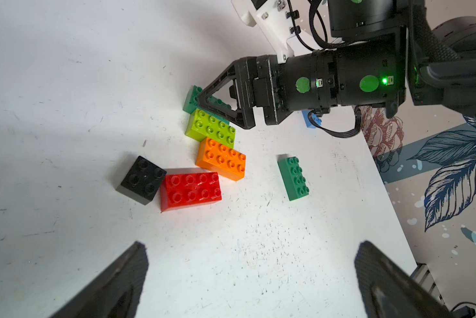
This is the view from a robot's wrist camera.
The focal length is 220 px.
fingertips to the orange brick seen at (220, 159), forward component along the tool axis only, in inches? Around 6.4 in.
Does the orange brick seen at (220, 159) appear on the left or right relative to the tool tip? Left.
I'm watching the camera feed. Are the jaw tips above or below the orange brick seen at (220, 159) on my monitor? Below.
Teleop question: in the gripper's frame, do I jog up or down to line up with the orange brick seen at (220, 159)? Down.
